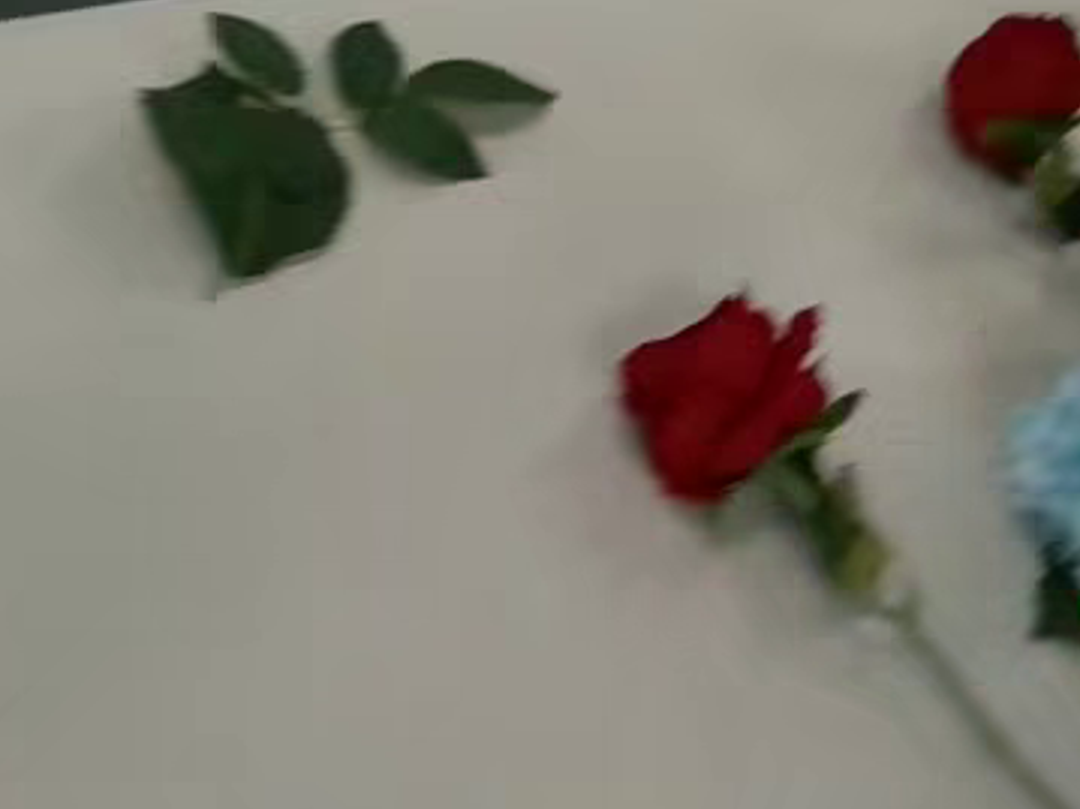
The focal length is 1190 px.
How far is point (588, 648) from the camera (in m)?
0.422
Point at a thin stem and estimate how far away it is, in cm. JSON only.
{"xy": [913, 633], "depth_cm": 48.3}
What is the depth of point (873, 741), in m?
0.449
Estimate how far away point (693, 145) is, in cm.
58.0
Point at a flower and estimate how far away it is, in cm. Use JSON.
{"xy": [1012, 91], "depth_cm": 63.1}
